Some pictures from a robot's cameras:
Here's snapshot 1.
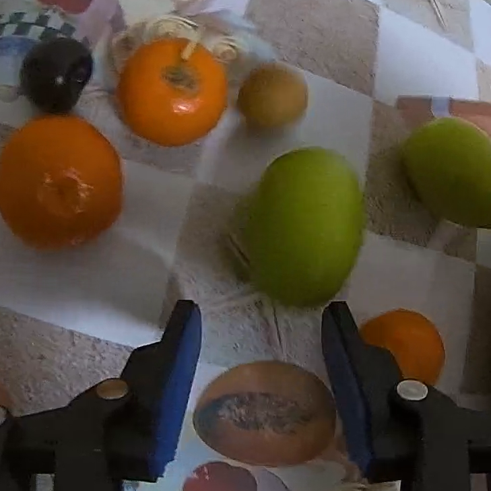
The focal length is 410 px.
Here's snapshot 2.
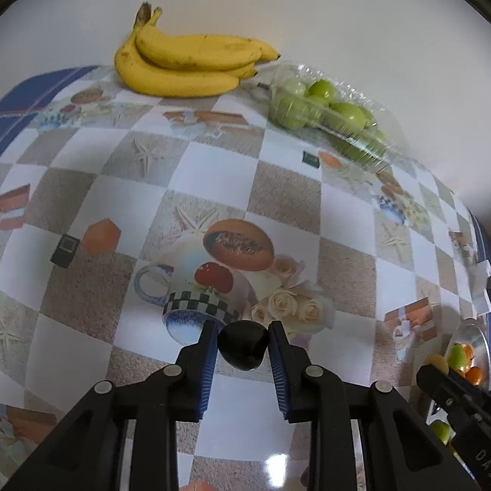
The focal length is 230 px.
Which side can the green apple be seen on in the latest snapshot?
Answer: right
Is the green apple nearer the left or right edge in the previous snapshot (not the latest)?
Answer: right
